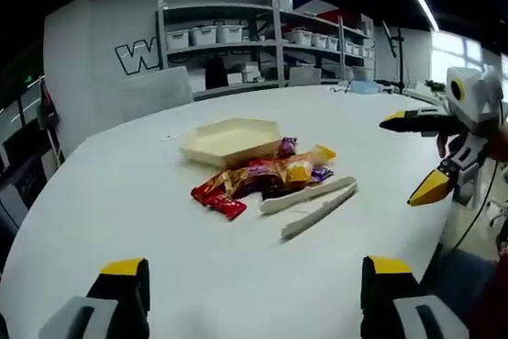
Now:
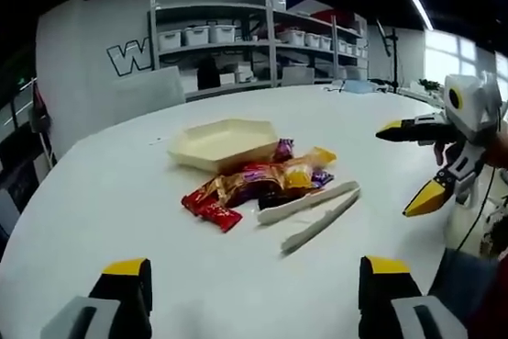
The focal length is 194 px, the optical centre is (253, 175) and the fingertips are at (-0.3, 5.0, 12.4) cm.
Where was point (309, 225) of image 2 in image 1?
[307, 214]
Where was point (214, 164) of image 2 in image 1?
[221, 160]
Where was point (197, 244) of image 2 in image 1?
[204, 231]
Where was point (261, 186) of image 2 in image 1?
[265, 180]
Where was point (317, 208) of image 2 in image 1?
[316, 200]
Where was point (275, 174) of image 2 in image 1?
[278, 168]
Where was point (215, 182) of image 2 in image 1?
[223, 175]
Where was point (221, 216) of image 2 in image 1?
[227, 206]
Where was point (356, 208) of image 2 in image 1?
[353, 200]
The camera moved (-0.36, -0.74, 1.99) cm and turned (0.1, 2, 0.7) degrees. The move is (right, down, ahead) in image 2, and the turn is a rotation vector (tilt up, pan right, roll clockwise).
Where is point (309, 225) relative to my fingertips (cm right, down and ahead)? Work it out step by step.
Same point in image 1: (307, 214)
Lens distortion: too large to triangulate
Depth by eye ≈ 18.0 cm
Right of the camera ≈ 5.4 cm
Down from the camera ≈ 4.9 cm
From the fingertips = (right, down, depth) − fingertips = (5.4, 4.9, 18.0) − (-0.3, 5.0, 12.4) = (5.7, -0.1, 5.6) cm
Between the fingers? no
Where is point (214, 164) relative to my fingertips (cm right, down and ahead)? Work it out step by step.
Same point in image 1: (221, 160)
Lens distortion: small
With the camera's turn undone = (221, 160) rotated by (-0.1, -2, -0.7) degrees = (214, 161)
Shift in y = 161 − 164 = -3 px, too small to triangulate
Depth by eye ≈ 27.9 cm
Right of the camera ≈ -5.8 cm
Down from the camera ≈ -1.5 cm
From the fingertips = (right, down, depth) − fingertips = (-5.8, -1.5, 27.9) − (-0.3, 5.0, 12.4) = (-5.5, -6.5, 15.5) cm
Between the fingers? no
